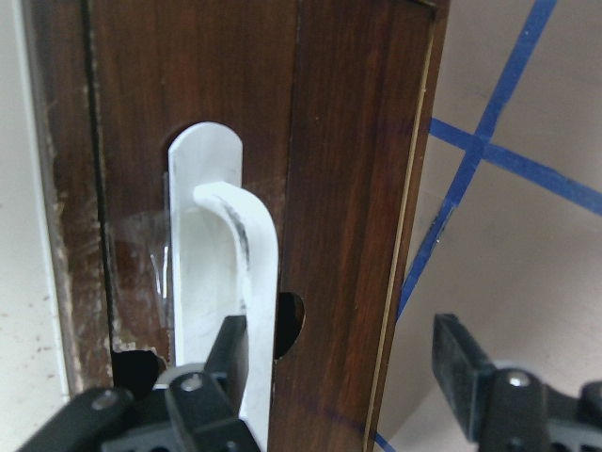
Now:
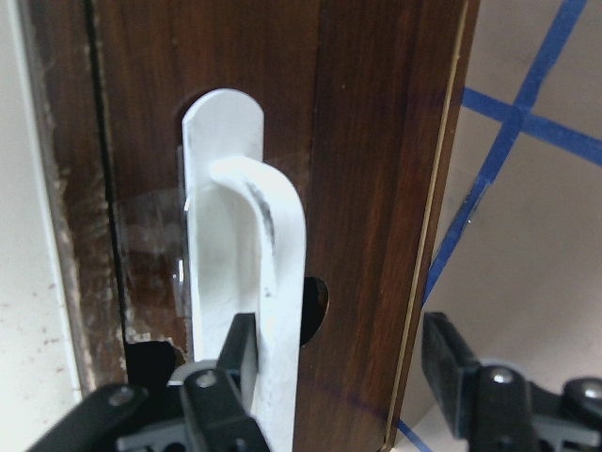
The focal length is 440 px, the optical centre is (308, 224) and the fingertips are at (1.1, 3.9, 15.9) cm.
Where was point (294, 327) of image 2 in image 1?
[268, 336]
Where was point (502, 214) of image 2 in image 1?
[467, 234]
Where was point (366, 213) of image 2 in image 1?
[339, 233]
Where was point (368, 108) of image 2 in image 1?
[340, 137]
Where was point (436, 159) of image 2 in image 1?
[407, 183]
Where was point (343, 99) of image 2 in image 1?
[317, 129]
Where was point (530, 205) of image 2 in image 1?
[491, 226]
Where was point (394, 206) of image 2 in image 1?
[367, 226]
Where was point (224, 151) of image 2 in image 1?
[205, 177]
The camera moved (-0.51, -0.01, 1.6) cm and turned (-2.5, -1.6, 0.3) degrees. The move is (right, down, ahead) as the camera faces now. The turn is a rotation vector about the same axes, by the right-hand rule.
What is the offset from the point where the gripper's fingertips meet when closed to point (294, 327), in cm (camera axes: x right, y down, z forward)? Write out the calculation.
In image 1: (268, 336)
Lens distortion: small
Corrected for the turn = (268, 336) rotated by (2.5, 1.6, -0.3) degrees = (281, 316)
Disparity in x = 281 - 294 = -13 px
Pixels from centre = 281 - 308 = -27 px
Depth = (focal length * move right - pixels from centre * move ahead) / disparity = (440 * (-0.51) - (-27) * 1.6) / (-13) = (-224.4 - (-43.2)) / (-13) = -181.2 / (-13) = 13.9 cm
Right of the camera = (x - centre x) * depth / focal length = (294 - 308) * 13.9 / 440 = -0.4 cm
Down from the camera = (y - centre y) * depth / focal length = (327 - 224) * 13.9 / 440 = 3.3 cm
Offset = (right, down, depth) - fingertips = (-0.4, 3.3, 13.9) - (1.1, 3.9, 15.9) = (-1.5, -0.6, -2.0) cm
Would closing now pinch that exact spot? maybe
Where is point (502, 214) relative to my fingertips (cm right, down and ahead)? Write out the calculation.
In image 1: (467, 234)
Lens distortion: small
Corrected for the turn = (467, 234) rotated by (2.5, 1.6, -0.3) degrees = (481, 214)
Disparity in x = 481 - 502 = -21 px
Pixels from centre = 481 - 308 = 173 px
Depth = (focal length * move right - pixels from centre * move ahead) / disparity = (440 * (-0.51) - 173 * 1.6) / (-21) = (-224.4 - 276.8) / (-21) = -501.2 / (-21) = 23.9 cm
Right of the camera = (x - centre x) * depth / focal length = (502 - 308) * 23.9 / 440 = 10.5 cm
Down from the camera = (y - centre y) * depth / focal length = (214 - 224) * 23.9 / 440 = -0.5 cm
Offset = (right, down, depth) - fingertips = (10.5, -0.5, 23.9) - (1.1, 3.9, 15.9) = (9.4, -4.4, 8.0) cm
Would closing now pinch that exact spot? no
